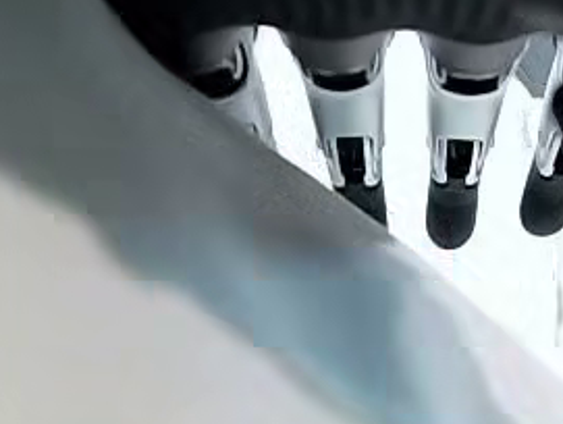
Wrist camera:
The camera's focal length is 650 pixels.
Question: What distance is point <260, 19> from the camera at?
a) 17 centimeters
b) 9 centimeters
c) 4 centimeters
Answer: b

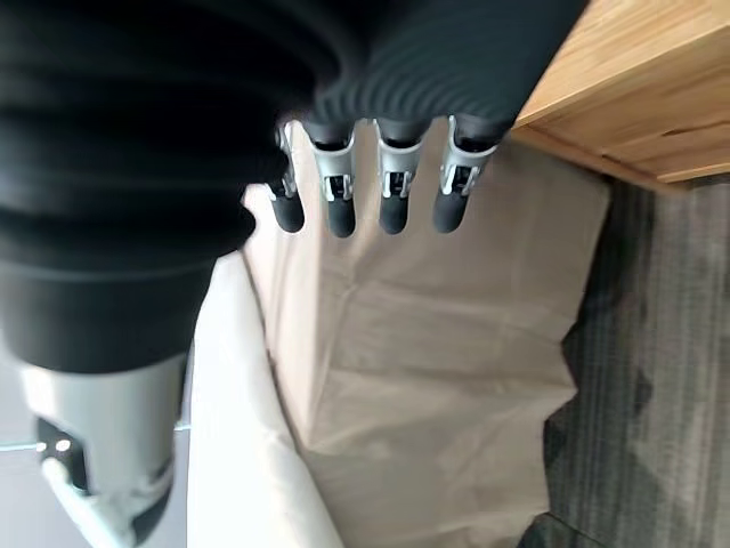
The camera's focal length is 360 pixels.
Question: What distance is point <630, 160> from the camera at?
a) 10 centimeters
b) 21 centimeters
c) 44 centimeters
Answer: c

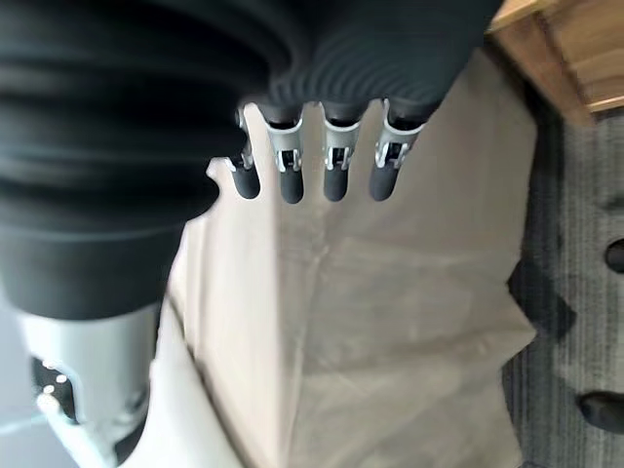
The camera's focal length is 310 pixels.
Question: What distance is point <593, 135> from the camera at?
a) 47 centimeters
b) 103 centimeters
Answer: a

